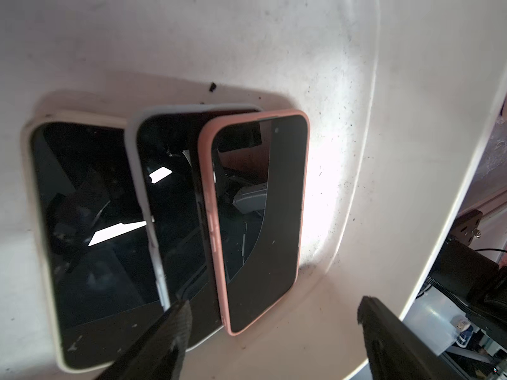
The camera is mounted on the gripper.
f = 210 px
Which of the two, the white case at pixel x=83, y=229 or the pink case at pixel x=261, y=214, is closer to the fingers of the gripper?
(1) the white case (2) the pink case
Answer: 2
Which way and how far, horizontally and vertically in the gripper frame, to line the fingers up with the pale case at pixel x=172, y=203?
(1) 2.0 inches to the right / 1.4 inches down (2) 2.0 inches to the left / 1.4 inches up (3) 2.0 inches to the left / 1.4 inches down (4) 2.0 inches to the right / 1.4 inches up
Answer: 2
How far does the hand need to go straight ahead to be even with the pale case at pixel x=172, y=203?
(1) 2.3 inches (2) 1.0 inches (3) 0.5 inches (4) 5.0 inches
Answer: 2
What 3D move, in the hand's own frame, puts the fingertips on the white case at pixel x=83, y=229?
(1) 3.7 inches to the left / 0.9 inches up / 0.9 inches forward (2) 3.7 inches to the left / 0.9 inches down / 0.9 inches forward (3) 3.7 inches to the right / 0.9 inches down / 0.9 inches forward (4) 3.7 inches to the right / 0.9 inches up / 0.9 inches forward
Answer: 1
